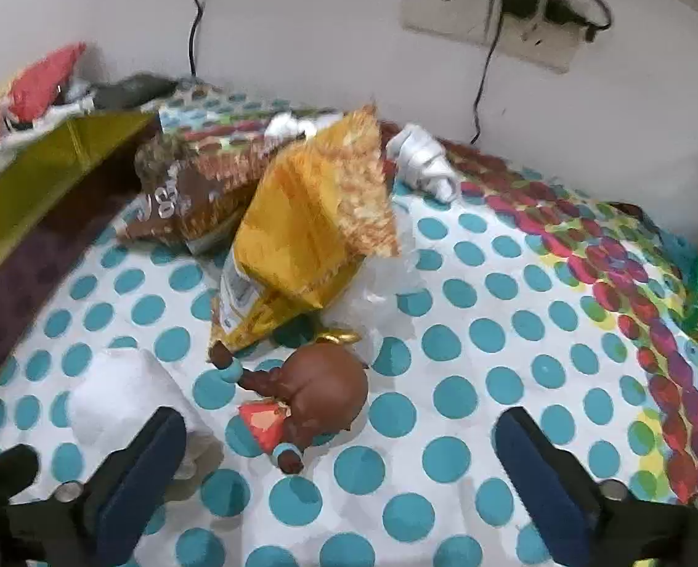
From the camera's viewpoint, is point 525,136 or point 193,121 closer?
point 525,136

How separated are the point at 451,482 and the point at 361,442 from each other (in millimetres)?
48

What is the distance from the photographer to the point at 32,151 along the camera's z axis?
27.9 cm

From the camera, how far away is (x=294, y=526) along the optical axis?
5.61 inches

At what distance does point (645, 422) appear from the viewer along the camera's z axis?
0.174 m

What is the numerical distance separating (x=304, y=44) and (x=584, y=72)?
0.300 metres

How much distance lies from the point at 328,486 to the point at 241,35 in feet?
1.592

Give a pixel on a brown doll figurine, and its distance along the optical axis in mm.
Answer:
(316, 389), 153 mm

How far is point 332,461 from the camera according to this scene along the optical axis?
16.4 cm

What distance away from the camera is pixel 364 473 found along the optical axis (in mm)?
161

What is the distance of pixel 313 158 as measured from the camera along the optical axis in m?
0.159

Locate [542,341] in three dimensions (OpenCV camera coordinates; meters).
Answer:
(0.121, 0.035, 0.214)

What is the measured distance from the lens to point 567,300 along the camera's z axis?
0.781 ft

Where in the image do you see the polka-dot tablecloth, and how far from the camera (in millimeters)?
[404, 511], 149 millimeters

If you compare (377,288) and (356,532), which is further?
(377,288)

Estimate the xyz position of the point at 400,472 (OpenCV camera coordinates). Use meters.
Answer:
(0.025, 0.088, 0.161)

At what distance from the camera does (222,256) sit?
25.0 centimetres

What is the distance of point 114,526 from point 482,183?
351 millimetres
